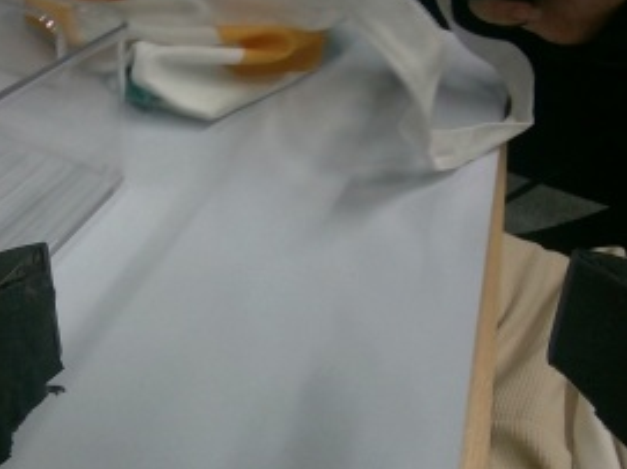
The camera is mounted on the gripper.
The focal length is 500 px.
### From this vantage point, how far off is pixel (x=364, y=315) in mm? Reply in plain English.
215 mm or so.

### Is pixel (x=227, y=417) out past 270 mm from the camera?
no

### Please compare pixel (x=167, y=181) and pixel (x=79, y=241) and say which is nearer to the camera. Reply in plain English.
Closer: pixel (x=79, y=241)

### camera to pixel (x=327, y=356) distance pls
I need it in mm. Reply in plain English.
Approximately 194 mm.

